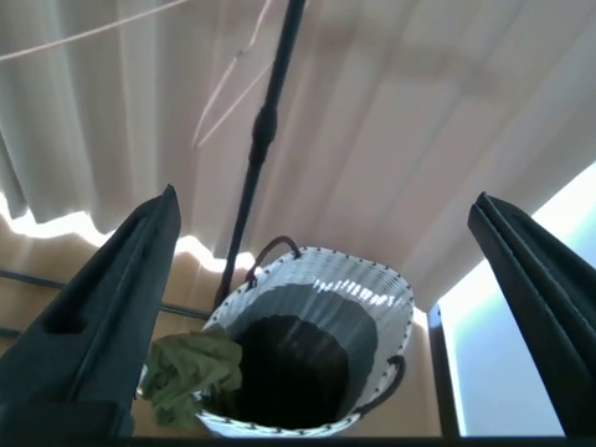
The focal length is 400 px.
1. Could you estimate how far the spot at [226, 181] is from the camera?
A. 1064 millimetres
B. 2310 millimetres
A.
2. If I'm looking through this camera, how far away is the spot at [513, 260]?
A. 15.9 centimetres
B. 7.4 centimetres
A.
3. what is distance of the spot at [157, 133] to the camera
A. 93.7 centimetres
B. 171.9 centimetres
A.
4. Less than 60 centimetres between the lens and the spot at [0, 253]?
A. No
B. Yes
A.
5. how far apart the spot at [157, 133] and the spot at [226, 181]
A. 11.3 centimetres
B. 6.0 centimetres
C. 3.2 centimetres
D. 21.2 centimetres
D.
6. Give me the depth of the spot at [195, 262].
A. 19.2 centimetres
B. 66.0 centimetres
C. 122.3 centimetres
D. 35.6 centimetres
C.
